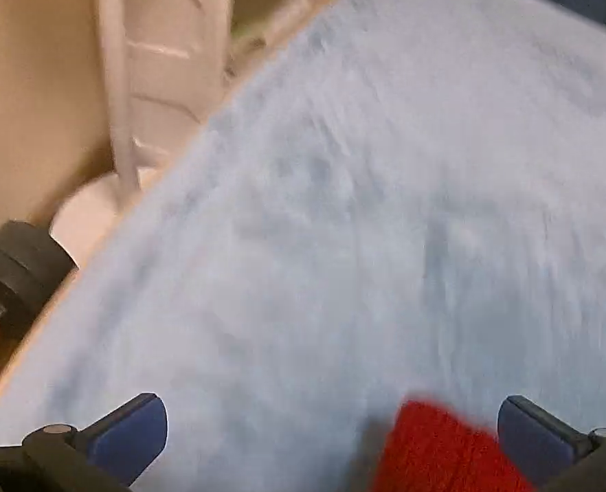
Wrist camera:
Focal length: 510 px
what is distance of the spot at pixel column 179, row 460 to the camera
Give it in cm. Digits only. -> 24.7
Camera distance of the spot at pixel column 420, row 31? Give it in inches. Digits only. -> 25.9
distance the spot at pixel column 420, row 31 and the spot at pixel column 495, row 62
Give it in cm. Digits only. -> 11.3
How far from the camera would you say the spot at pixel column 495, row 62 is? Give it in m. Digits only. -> 0.640
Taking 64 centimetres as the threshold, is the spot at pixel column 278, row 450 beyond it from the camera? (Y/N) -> N
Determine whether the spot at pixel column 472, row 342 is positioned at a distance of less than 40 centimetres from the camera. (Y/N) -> Y
